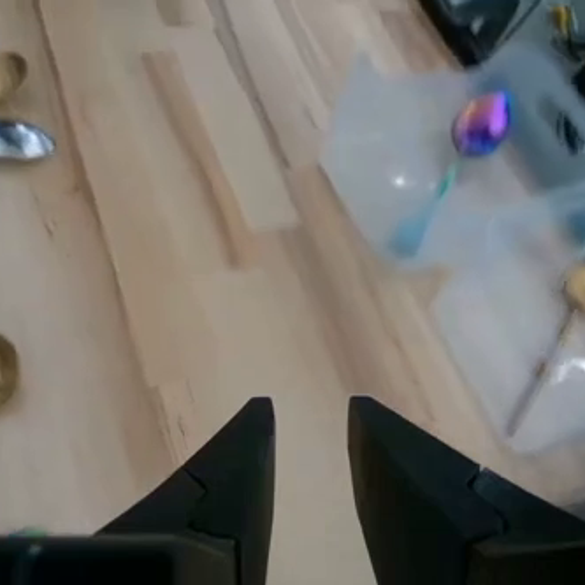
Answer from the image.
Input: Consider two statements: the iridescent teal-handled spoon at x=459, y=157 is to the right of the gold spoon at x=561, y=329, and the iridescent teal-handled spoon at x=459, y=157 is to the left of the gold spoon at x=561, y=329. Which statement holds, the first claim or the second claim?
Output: the second claim
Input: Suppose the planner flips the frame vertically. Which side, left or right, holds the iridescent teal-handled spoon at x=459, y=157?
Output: right
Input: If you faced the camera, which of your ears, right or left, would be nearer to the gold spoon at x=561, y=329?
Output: left
